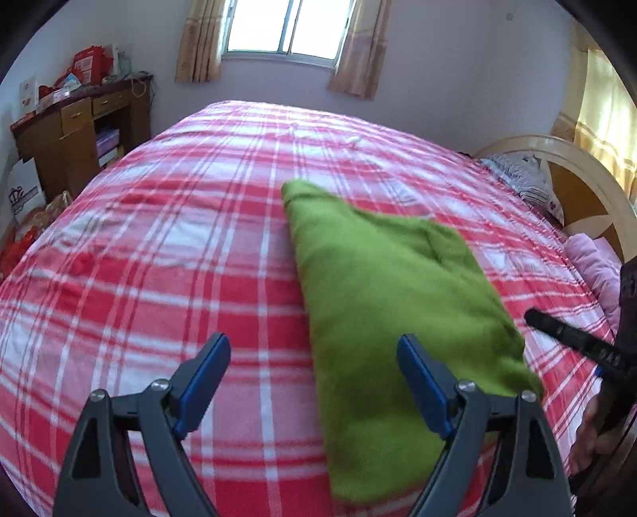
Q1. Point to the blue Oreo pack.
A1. Not in the image

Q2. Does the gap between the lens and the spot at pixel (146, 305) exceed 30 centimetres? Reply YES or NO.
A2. NO

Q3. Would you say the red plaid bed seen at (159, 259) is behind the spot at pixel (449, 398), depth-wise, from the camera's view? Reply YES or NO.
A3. YES

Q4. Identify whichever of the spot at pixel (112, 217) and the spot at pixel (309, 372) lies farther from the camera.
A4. The spot at pixel (112, 217)

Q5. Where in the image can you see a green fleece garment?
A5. (378, 298)

